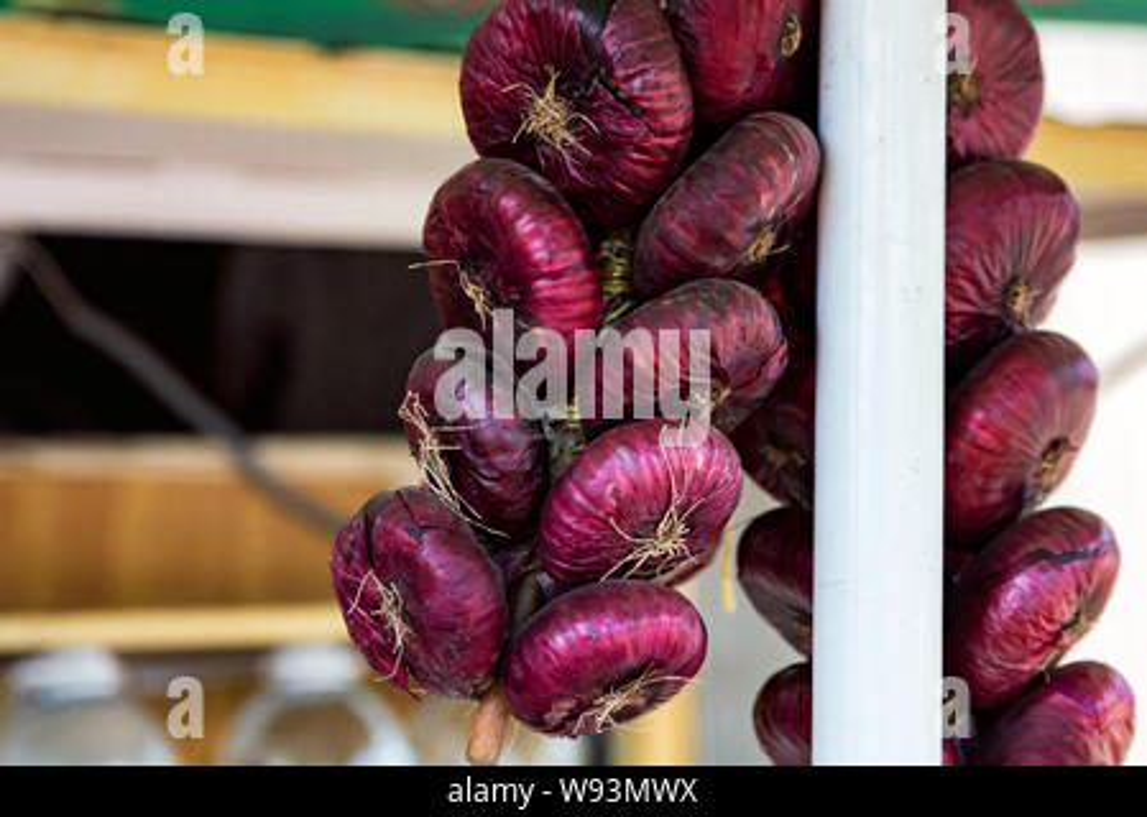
[request] Estimate the distance between the camera and the red onion at x=1005, y=254. Reply in plain English.
[reply] 80.3 cm from the camera.
[request] Measure how far the spot at pixel x=637, y=185 and the red onion at x=1005, y=254 are from each other. Reply in plain English.
[reply] About 14.7 cm apart.
[request] How far does the camera sit from the spot at pixel x=851, y=570? Reply in plain English.
[reply] 74.6 cm, roughly.
[request] The spot at pixel x=568, y=264 is less than 150 cm from camera, true? Reply YES or NO.
[reply] YES
[request] How far is the spot at pixel x=982, y=182 from where the picture was taken? Reply in plain English.
[reply] 80.7 cm from the camera.
[request] Straight-line distance, the spot at pixel x=982, y=182 to the spot at pixel x=568, y=264? Reply in plain English.
[reply] That's roughly 17.1 cm.
[request] Say the depth of the spot at pixel x=637, y=185. Reply in plain English.
[reply] 75.3 cm from the camera.
